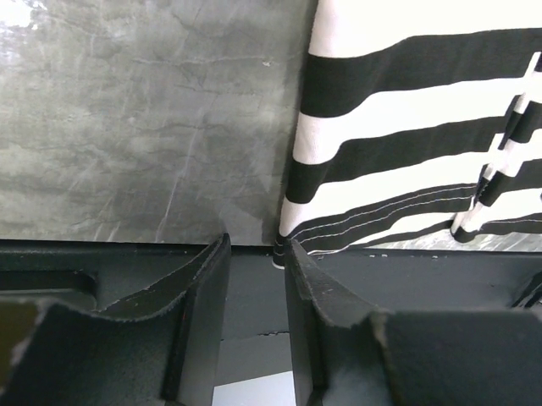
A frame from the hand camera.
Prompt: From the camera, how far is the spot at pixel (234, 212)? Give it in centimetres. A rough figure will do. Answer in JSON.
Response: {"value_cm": 14}

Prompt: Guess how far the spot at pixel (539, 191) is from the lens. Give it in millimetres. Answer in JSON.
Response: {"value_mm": 206}

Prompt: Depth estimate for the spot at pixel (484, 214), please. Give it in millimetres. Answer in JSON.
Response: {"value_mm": 192}

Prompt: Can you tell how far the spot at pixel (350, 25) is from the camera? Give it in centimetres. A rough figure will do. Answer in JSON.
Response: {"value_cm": 10}

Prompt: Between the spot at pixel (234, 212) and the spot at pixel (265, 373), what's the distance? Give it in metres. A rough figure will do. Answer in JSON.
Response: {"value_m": 0.15}

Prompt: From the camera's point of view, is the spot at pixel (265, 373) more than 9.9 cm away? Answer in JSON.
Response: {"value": true}

